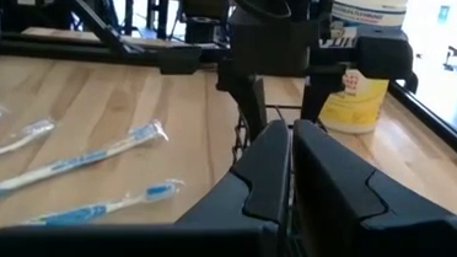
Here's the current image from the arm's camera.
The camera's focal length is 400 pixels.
> from the fingertips, is the plastic-wrapped toothbrush at (36, 130) under 100 centimetres away
Yes or no?
Yes.
